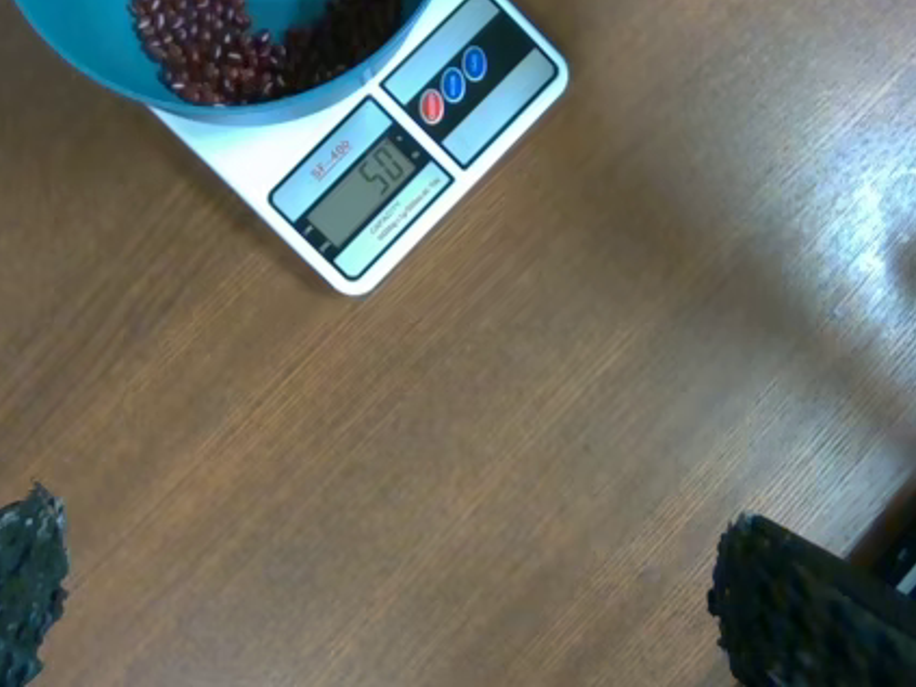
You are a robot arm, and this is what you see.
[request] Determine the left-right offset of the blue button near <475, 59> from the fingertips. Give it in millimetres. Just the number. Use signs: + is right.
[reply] 34
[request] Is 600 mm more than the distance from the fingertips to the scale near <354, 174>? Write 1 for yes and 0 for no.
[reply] 1
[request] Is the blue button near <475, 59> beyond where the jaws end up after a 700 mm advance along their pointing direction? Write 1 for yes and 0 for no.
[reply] 0
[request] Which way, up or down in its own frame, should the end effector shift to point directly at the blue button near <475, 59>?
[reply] up
